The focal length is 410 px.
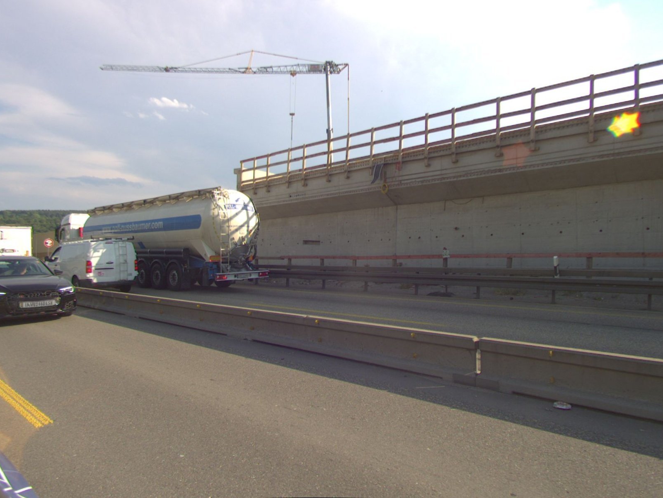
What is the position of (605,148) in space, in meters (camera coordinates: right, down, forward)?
(8.18, -2.92, 12.65)

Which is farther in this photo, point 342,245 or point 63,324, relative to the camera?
point 342,245

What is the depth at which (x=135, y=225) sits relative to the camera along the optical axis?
1746 centimetres

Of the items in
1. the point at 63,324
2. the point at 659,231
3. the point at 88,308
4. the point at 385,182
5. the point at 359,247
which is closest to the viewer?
the point at 63,324

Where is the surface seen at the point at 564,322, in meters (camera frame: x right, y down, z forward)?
(4.58, 1.40, 8.31)

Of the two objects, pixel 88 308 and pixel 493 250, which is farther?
pixel 493 250

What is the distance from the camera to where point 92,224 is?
20.8 metres

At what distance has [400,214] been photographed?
18.3 metres

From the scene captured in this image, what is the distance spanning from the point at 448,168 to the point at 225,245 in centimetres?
871

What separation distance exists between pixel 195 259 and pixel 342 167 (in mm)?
7793

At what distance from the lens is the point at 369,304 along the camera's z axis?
11.4 meters

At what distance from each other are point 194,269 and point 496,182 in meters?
11.5

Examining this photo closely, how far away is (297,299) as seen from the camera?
508 inches

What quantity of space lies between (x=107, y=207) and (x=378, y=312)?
15976mm

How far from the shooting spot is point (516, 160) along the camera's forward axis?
46.6 feet

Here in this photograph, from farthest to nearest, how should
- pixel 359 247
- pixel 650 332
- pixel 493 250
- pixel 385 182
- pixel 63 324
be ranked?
1. pixel 359 247
2. pixel 385 182
3. pixel 493 250
4. pixel 63 324
5. pixel 650 332

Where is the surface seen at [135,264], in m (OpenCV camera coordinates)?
(-6.92, 0.54, 14.36)

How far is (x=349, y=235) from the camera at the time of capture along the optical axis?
20.1m

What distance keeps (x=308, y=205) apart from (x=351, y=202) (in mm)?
2497

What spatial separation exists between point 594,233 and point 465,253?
14.3 feet

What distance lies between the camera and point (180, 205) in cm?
1573

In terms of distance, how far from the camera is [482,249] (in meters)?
16.1

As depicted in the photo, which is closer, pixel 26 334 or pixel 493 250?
pixel 26 334
